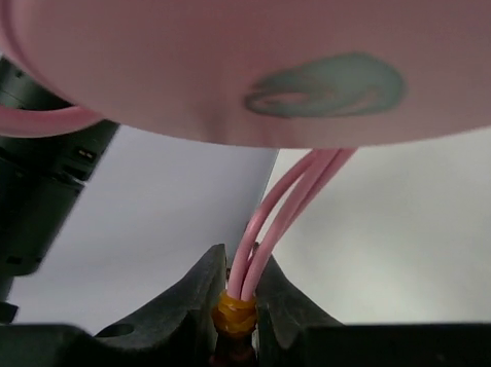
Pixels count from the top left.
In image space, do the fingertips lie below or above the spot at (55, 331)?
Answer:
above
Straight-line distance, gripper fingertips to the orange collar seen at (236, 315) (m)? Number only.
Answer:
0.051
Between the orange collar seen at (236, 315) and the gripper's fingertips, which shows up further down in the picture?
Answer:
the orange collar seen at (236, 315)
